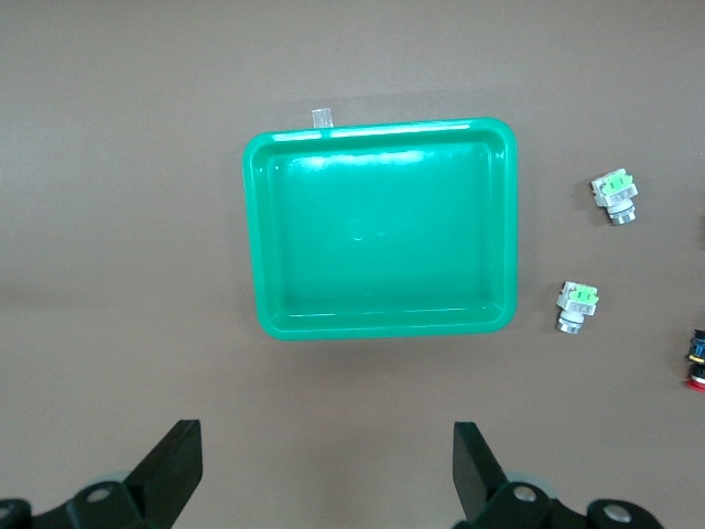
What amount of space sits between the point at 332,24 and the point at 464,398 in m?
0.521

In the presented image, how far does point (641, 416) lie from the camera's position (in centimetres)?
59.8

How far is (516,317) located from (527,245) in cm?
10.0

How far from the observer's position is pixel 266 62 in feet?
1.731

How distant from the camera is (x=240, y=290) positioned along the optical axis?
23.25 inches

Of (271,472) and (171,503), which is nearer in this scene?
(171,503)

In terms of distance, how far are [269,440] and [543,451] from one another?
40.1 centimetres

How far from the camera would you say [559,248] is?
558mm

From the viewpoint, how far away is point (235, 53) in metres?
0.528

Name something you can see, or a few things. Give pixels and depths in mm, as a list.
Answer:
- green tray (379, 226): 563 mm

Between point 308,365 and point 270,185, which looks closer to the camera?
point 270,185

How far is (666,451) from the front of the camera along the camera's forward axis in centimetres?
60.6

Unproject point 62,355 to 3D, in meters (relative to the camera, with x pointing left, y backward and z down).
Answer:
(0.434, -0.625, 0.127)

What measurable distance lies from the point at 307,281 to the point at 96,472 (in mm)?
461

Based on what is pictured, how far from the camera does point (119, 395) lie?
2.078ft

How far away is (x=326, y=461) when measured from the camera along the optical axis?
63.5 cm

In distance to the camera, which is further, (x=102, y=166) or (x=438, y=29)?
(x=102, y=166)

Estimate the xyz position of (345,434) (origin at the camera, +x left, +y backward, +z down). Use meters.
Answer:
(0.016, -0.624, 0.242)
